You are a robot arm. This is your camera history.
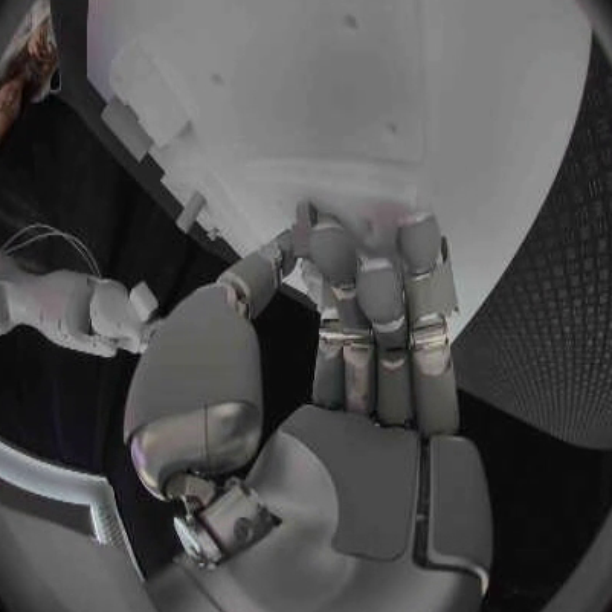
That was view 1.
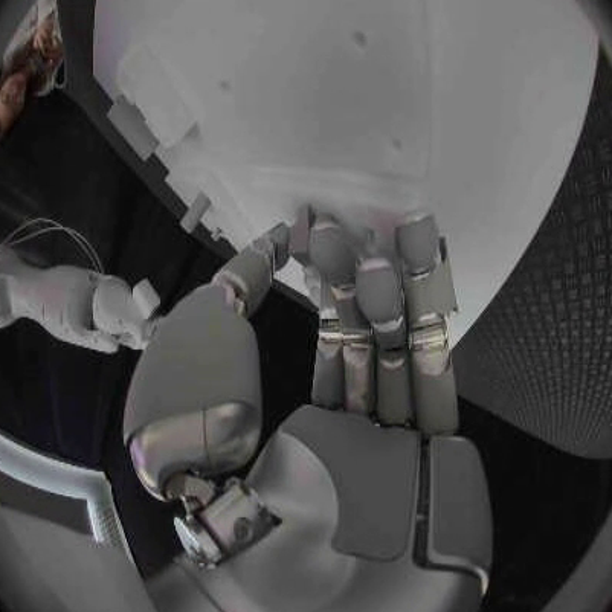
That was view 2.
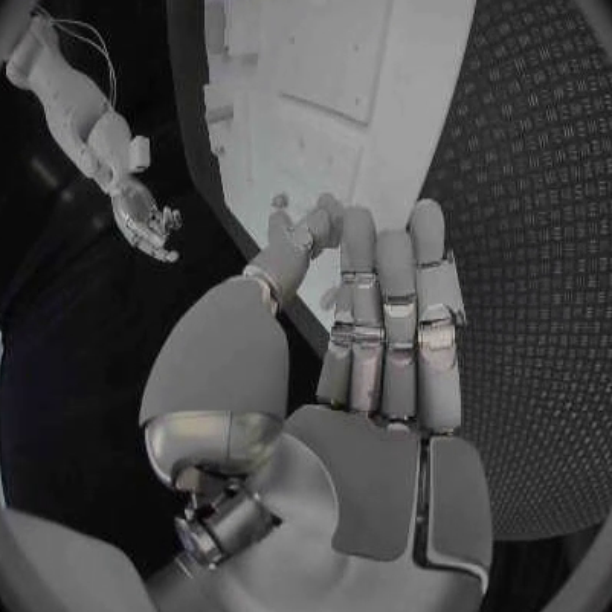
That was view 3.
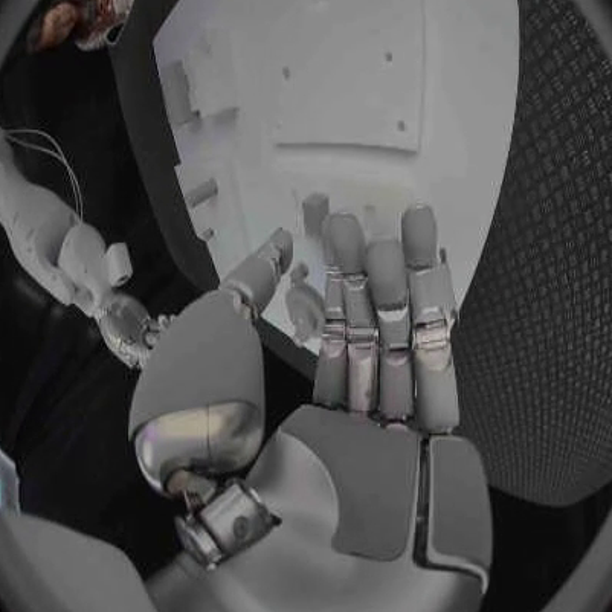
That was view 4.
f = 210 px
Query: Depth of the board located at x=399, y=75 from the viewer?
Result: 2.9 in.
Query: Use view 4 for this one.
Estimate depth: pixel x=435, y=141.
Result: 3.5 in.
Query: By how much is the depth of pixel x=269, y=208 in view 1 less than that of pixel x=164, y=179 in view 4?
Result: 7.3 in.
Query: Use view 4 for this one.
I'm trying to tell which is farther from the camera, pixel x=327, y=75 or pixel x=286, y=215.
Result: Pixel x=286, y=215.
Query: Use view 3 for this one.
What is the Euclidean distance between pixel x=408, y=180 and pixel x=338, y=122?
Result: 2.7 in.
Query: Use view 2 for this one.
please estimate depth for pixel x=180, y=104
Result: 4.2 in.
